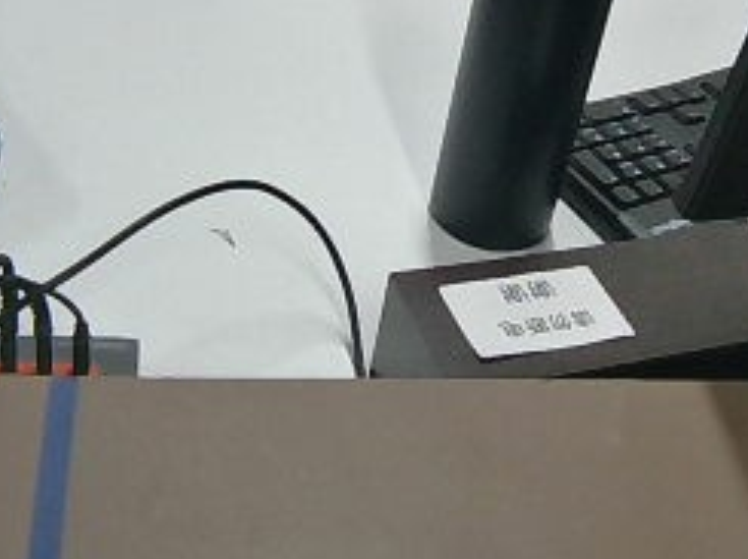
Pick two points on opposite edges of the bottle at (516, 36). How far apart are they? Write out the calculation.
Real size ~ 6.5 cm
Edges: (469, 26), (594, 55)
Size in pixels = sqrt((594 - 469)**2 + (55 - 26)**2) = 128 px
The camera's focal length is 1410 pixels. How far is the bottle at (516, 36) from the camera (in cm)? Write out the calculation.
Distance = focal length * real size / size in pixels = 1410 * 6.5 / 128 = 71.6 cm
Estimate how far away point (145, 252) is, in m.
0.73
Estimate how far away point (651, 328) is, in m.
0.65
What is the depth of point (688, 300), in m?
0.67
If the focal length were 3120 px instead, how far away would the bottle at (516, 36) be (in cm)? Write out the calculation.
Distance = focal length * real size / size in pixels = 3120 * 6.5 / 128 = 158.4 cm
